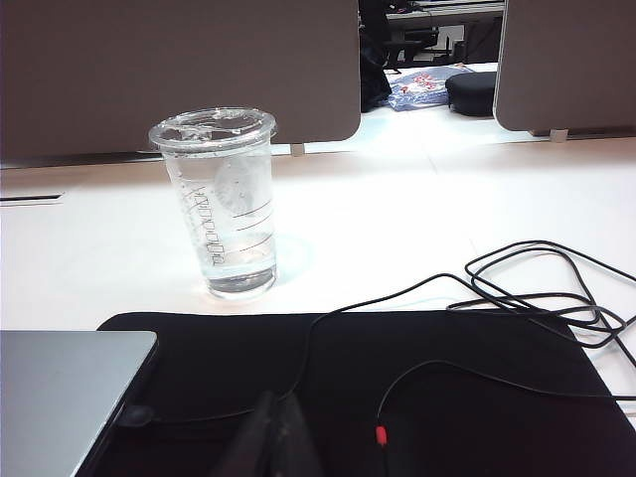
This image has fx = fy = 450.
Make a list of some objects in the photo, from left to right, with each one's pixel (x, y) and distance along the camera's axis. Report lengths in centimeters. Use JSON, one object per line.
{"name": "silver laptop", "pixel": [63, 394], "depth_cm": 28.1}
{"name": "silver laptop", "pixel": [79, 77], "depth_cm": 66.4}
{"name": "clear plastic cup", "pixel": [218, 161], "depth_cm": 32.4}
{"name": "black backpack", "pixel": [376, 88], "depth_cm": 95.7}
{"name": "clear plastic bag", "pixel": [425, 86], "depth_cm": 100.1}
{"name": "black desk mat", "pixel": [439, 421], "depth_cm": 26.7}
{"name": "black pouch", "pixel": [471, 93], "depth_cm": 84.4}
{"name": "silver laptop", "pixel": [563, 64], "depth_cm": 64.9}
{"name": "black cable", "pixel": [590, 316], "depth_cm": 35.0}

